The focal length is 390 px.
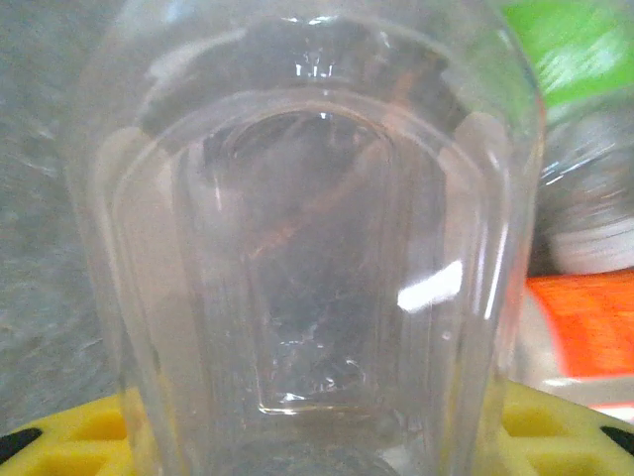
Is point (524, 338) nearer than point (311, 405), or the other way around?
point (524, 338)

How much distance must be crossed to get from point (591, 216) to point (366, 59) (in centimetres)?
11.8

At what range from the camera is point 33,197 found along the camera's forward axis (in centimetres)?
20.2

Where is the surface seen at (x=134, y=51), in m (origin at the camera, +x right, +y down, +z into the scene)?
(-0.091, -0.095, 0.196)

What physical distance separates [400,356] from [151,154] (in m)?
0.162

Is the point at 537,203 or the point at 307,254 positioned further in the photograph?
the point at 307,254

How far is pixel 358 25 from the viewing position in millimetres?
183

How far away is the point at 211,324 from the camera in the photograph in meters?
0.196

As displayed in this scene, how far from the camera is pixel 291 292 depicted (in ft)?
0.638

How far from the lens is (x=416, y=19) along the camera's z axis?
177mm

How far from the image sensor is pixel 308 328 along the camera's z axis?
0.639ft

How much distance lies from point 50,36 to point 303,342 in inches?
8.02

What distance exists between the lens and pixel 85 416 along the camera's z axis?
0.217ft

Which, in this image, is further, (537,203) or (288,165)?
(288,165)

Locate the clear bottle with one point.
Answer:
(317, 247)

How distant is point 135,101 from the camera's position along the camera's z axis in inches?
7.75

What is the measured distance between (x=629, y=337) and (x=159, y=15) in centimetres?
24.4

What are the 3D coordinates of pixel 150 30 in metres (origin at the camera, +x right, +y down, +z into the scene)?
(-0.082, -0.106, 0.196)
